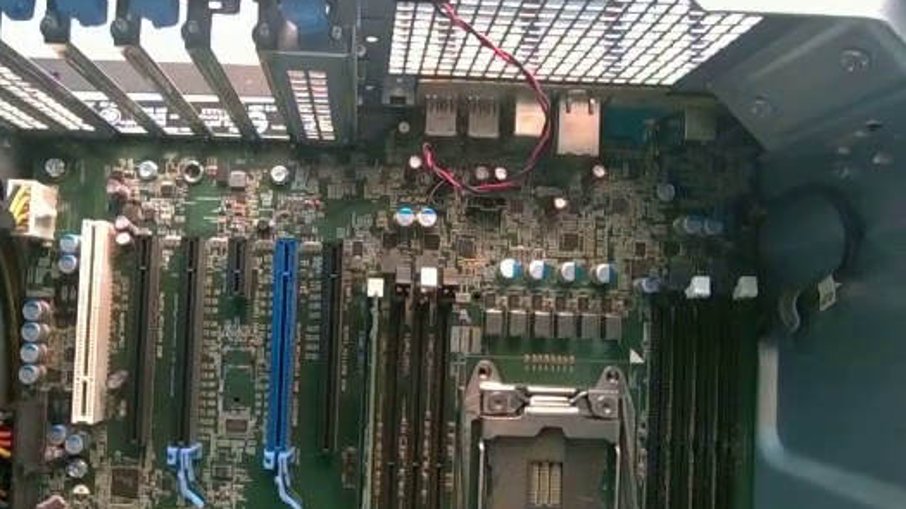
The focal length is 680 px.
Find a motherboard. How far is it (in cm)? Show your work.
Location: (292, 351)
Endpoints: (48, 406), (749, 367)
Span in pixels = √((749 − 48)² + (406 − 367)²) = 702 px
Actual span ≈ 30.8 cm
Distance from the camera = focal length × actual span / span in pixels = 680 × 30.8 / 702 = 29.8 cm
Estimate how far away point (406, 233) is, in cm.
30.1
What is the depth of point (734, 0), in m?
0.166
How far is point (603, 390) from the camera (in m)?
0.293
